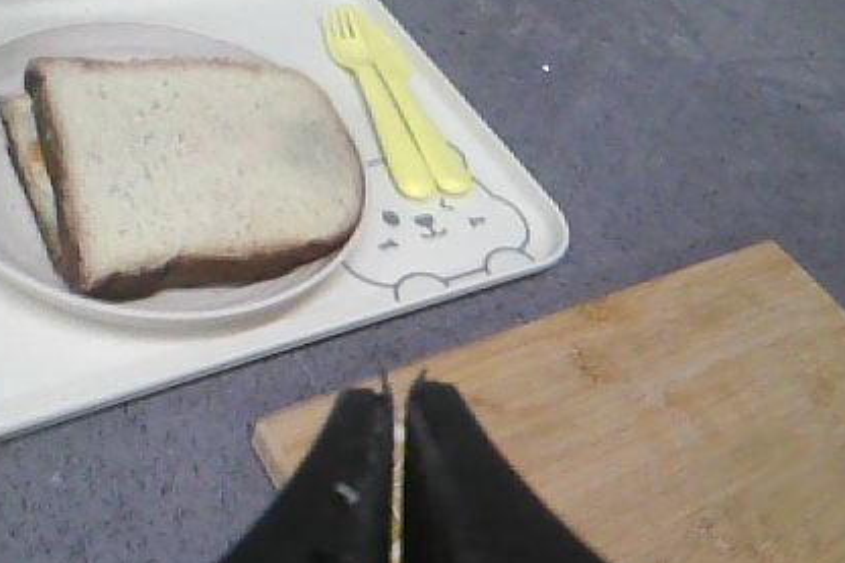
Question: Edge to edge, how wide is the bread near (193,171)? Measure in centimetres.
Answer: 14.8 centimetres.

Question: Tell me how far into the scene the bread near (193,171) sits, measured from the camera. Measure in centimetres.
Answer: 42.2 centimetres.

